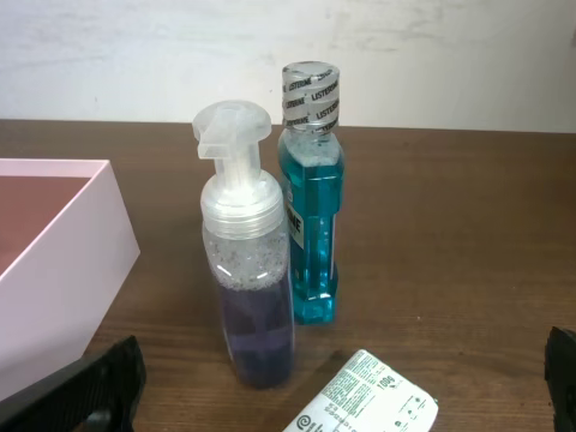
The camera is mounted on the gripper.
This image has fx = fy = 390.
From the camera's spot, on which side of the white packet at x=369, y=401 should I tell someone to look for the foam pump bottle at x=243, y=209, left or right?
left
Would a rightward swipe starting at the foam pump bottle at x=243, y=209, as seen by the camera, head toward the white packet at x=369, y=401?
yes
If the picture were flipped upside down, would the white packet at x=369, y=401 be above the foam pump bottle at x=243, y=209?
yes
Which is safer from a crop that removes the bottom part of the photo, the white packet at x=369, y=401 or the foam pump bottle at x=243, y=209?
the foam pump bottle
